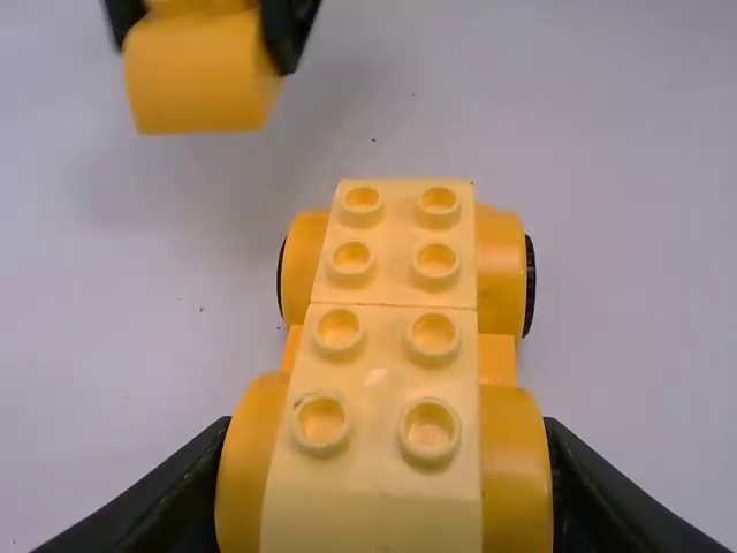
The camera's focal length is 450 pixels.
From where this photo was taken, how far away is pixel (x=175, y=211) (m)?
about 0.163 meters

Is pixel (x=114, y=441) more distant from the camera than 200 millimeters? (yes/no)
no

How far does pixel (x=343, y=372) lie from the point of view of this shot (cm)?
about 7.7 centimeters

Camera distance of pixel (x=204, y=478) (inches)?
about 2.7 inches

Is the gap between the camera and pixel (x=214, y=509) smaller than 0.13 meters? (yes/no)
yes

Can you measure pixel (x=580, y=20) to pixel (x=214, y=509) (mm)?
about 272 millimeters

